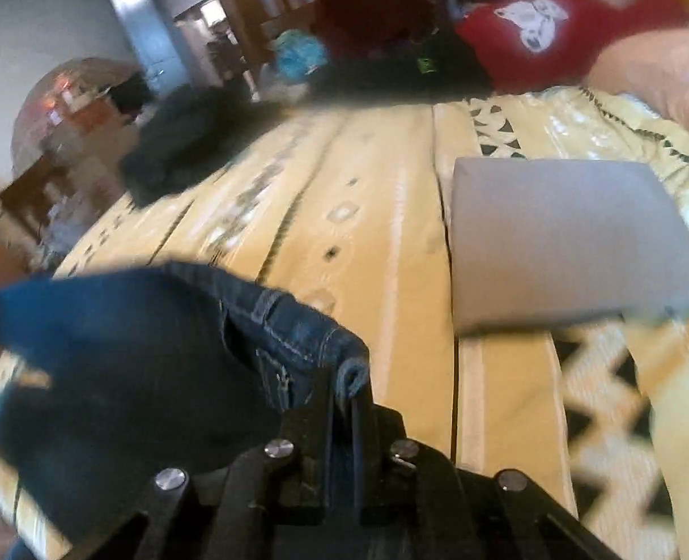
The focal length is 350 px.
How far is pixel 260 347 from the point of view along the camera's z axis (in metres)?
0.179

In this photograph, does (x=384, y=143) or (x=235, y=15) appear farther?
(x=235, y=15)

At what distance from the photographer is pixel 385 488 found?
0.068 metres

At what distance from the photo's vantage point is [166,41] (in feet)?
7.005

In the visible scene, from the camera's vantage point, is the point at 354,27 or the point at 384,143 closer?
the point at 384,143

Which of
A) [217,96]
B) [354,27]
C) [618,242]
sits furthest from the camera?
[354,27]

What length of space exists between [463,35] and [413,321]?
822mm

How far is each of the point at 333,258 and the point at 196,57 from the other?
301.6 centimetres

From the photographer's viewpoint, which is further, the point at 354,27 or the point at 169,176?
the point at 354,27

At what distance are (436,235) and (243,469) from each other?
0.415 m

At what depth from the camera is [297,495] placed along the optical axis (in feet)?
0.212

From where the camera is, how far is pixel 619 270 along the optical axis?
29.2 cm

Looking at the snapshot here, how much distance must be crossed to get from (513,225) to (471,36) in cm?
65.7

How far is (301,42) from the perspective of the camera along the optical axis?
137.8 centimetres

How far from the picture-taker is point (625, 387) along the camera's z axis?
8.49 inches

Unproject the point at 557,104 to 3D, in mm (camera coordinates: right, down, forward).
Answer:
(493, -416, 625)

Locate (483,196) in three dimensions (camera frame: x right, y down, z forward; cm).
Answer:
(19.4, -11.9, 45.4)

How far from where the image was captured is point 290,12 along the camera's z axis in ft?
5.392

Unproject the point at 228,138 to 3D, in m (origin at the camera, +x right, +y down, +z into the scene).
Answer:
(-0.331, -0.412, 0.913)

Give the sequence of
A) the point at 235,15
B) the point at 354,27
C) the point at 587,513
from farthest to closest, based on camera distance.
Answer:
1. the point at 235,15
2. the point at 354,27
3. the point at 587,513

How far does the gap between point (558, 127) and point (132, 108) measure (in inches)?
94.67

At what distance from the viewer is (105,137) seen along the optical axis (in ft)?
5.125

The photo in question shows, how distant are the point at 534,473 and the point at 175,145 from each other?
3.298 feet
